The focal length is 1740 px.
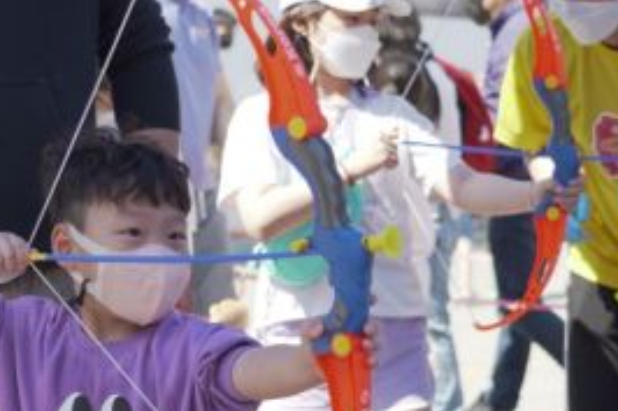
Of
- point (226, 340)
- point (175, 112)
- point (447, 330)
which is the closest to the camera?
point (226, 340)

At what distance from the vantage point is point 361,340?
2.36 metres

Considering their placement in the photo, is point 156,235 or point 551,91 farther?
point 551,91

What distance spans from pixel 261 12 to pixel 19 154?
1.85ft

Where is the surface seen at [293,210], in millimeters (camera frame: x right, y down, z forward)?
(-32, 10, 3670)

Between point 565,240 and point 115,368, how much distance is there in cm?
165

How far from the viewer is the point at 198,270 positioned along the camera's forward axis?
6486 mm

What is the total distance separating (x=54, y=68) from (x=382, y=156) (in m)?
0.83

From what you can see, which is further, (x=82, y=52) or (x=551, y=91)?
(x=551, y=91)

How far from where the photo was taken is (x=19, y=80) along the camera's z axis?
2975 mm

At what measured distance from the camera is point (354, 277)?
7.79 ft

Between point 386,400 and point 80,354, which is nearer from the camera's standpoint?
point 80,354

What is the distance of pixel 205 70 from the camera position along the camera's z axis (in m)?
6.19

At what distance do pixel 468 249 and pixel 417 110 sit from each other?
14.7 ft

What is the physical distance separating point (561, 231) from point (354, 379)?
1.45m

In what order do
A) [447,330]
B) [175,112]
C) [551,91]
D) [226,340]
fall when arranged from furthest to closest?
[447,330], [551,91], [175,112], [226,340]

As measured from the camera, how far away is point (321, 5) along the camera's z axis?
388 centimetres

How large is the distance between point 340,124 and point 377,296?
16.4 inches

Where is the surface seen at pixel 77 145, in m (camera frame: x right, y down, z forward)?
(-0.37, -0.10, 2.81)

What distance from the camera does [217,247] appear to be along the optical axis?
6491 mm

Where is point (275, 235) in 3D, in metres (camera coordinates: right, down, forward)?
(-0.07, 0.06, 3.74)

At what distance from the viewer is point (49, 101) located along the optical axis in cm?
300

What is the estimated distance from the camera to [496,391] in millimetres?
7537
